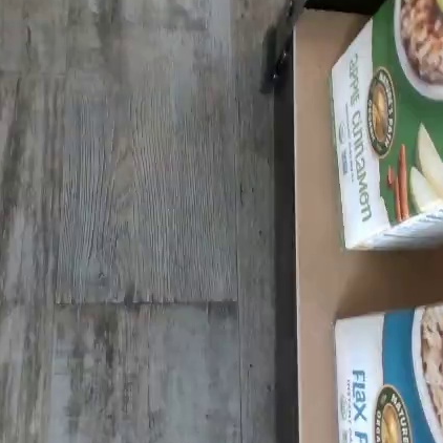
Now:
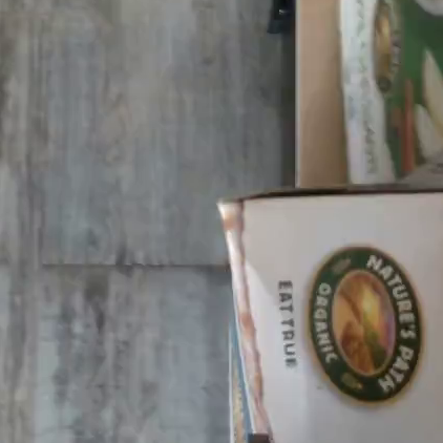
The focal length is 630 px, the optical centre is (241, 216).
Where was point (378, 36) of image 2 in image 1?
[374, 108]
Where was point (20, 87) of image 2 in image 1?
[35, 139]
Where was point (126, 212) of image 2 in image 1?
[134, 254]
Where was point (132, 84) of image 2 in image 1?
[139, 138]
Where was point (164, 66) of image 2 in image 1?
[167, 122]
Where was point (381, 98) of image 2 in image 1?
[376, 158]
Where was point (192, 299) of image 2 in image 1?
[195, 335]
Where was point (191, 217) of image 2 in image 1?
[193, 259]
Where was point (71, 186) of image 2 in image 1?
[83, 230]
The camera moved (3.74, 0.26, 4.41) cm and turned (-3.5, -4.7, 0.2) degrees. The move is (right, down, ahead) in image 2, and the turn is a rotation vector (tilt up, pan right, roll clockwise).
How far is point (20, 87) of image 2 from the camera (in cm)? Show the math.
Same point in image 1: (35, 139)
Lens distortion: small
With the camera's turn undone = (35, 139) rotated by (3.5, 4.7, -0.2) degrees = (89, 102)
Disparity in x = 89 − 20 = 69 px
Pixels from centre = 89 − 241 = -152 px
Depth = (focal length × move right − pixels from centre × move ahead) / disparity = (630 × 3.74 − (-152) × 4.41) / 69 = (2356.2 − (-670.32)) / 69 = 3026.52 / 69 = 43.9 cm
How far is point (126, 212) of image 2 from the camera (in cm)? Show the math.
Same point in image 1: (134, 254)
Lens distortion: small
With the camera's turn undone = (134, 254) rotated by (3.5, 4.7, -0.2) degrees = (187, 216)
Disparity in x = 187 − 126 = 61 px
Pixels from centre = 187 − 241 = -54 px
Depth = (focal length × move right − pixels from centre × move ahead) / disparity = (630 × 3.74 − (-54) × 4.41) / 61 = (2356.2 − (-238.14)) / 61 = 2594.34 / 61 = 42.5 cm
